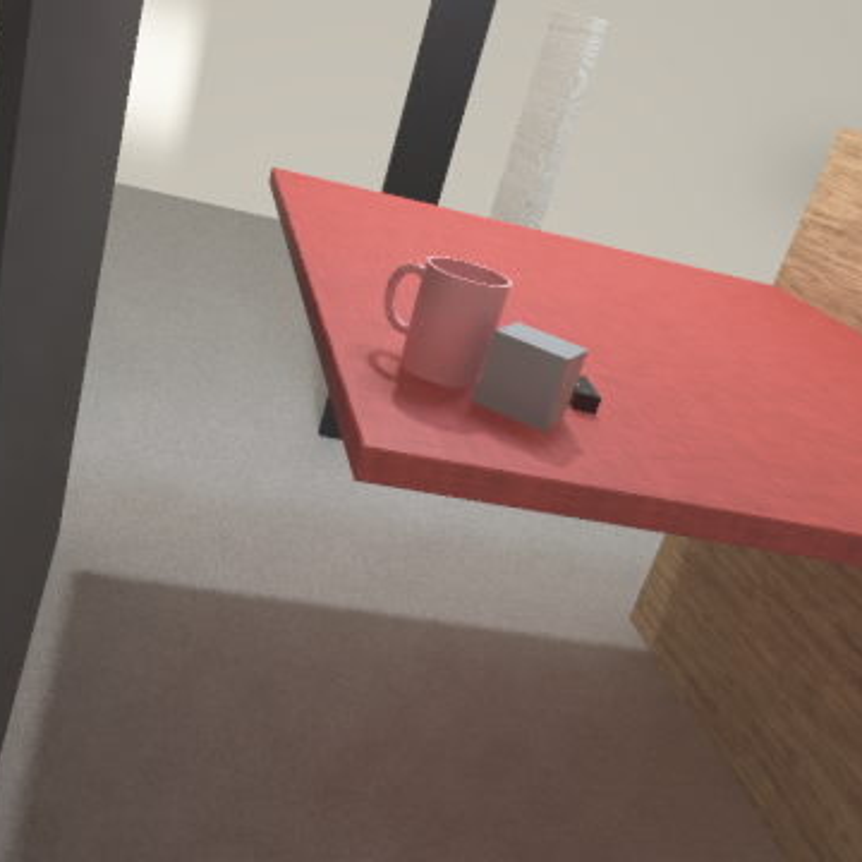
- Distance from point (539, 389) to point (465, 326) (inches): 3 inches
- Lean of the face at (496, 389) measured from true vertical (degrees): 0 degrees
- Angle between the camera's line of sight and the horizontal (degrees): 21 degrees
